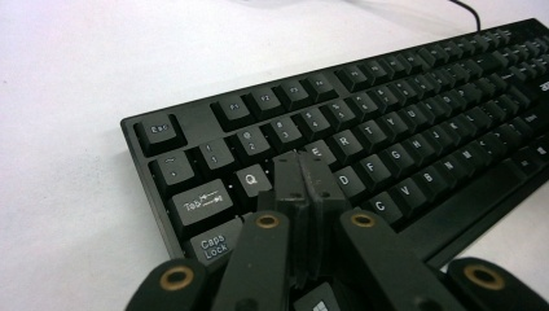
which of the spot at pixel column 355, row 255 and the spot at pixel column 106, row 205 does the camera see from farther away
Tell me briefly.

The spot at pixel column 106, row 205 is more distant.

Is it the spot at pixel column 162, row 14 or the spot at pixel column 259, row 240 that's closer to the camera? Tell me briefly.

The spot at pixel column 259, row 240 is closest.

Next, the distance between the spot at pixel column 355, row 255 and the spot at pixel column 106, row 38. Tell me briefly.

Somewhere around 20.3 cm.

how far is the spot at pixel column 162, row 14 from the spot at pixel column 106, row 205 in real life
Tell me briefly.

Looks like 15.1 cm.

